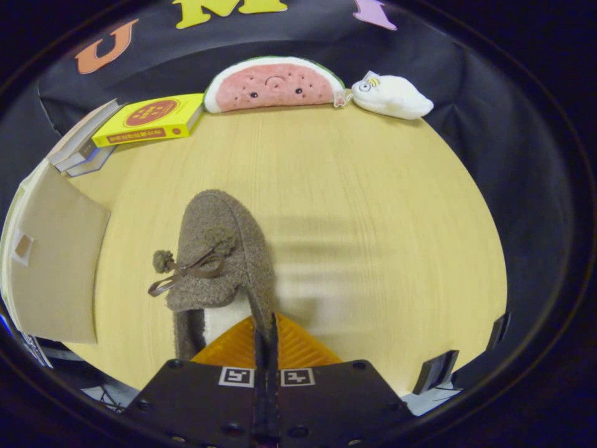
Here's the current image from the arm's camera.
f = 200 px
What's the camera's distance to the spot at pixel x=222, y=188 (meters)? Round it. 0.25 m
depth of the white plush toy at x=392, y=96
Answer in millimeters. 298 mm
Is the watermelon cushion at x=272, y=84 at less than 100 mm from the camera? No
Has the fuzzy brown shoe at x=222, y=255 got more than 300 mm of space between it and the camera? No
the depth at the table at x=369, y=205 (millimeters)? 247 mm
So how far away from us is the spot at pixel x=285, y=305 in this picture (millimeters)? 174 mm
